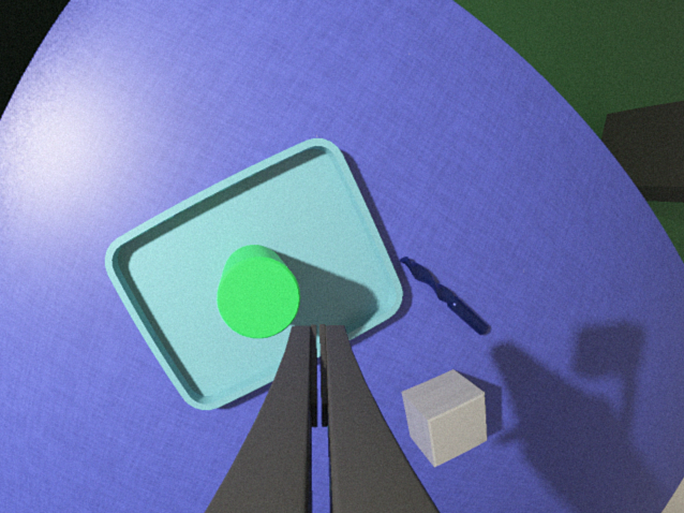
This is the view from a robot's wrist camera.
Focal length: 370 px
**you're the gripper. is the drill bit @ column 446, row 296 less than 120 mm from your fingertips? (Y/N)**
N

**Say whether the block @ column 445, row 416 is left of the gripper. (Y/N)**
N

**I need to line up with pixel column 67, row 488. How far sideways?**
left: 9.6 in

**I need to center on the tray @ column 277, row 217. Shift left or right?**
left

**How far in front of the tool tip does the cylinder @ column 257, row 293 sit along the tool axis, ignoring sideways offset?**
3.2 in

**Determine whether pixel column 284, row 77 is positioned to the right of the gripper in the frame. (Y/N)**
N

